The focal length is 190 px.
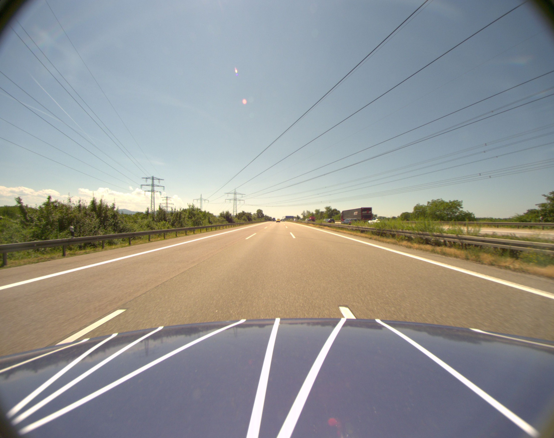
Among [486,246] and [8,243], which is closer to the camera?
[486,246]

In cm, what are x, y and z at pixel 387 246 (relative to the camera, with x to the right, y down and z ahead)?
(589, 138, 1047)

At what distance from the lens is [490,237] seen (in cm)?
729

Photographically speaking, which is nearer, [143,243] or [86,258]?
[86,258]

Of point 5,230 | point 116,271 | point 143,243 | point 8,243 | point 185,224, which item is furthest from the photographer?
point 185,224

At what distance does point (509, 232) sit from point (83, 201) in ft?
122

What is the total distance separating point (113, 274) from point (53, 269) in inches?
114

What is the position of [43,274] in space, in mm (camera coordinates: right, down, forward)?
(-7690, 1749, 6373)

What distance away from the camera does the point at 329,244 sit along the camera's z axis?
39.5 ft

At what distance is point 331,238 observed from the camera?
15079 millimetres

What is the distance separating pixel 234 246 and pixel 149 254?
14.4ft

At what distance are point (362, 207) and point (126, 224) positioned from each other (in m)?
43.8

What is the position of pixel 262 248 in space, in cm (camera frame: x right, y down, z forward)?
(-87, 152, 1079)

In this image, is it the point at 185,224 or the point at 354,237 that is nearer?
the point at 354,237

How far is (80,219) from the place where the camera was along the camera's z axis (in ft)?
45.2

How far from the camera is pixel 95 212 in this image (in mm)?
16289

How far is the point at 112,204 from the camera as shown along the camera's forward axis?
17.3 m

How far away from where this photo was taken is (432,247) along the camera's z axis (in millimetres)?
9571

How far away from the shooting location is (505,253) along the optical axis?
6.59 m

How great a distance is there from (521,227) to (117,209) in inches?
1687

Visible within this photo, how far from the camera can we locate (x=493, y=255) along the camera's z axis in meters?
6.62

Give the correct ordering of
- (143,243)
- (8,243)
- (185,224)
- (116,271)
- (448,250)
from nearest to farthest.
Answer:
(116,271)
(448,250)
(8,243)
(143,243)
(185,224)

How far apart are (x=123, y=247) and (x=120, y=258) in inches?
179
